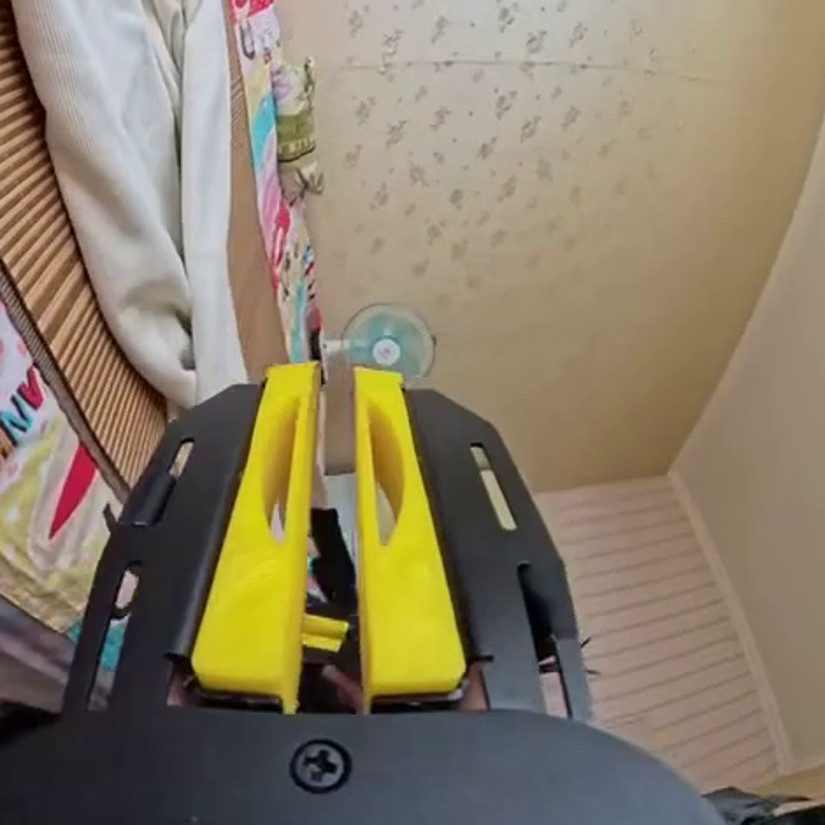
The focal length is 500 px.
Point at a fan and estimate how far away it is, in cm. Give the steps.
Location: (385, 337)
Edge pixels: (342, 331), (435, 351)
Apparent size = sqrt((435 - 342)^2 + (351 - 331)^2) = 95 px
Real size: about 40.3 cm
Distance from the camera = focal length * real size / apparent size = 500 * 40.3 / 95 = 212.1 cm
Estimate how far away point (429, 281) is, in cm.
223.4
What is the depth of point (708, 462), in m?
2.859
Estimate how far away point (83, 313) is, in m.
0.328
